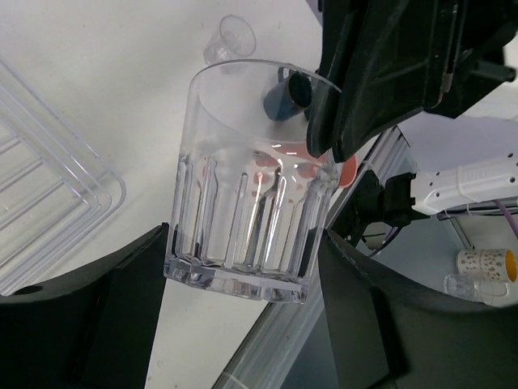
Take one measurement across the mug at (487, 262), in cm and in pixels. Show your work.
True size ≈ 7.8 cm
Endpoints: (487, 250), (487, 279)
Apparent size = 279 − 250 = 29 px
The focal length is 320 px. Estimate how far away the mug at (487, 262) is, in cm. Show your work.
Depth = focal length × true size / apparent size = 320 × 7.8 / 29 = 86.1 cm
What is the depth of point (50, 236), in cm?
35.2
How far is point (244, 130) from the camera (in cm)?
11.2
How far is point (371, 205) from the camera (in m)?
0.610
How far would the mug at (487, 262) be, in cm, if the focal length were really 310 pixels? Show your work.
Depth = focal length × true size / apparent size = 310 × 7.8 / 29 = 83.4 cm
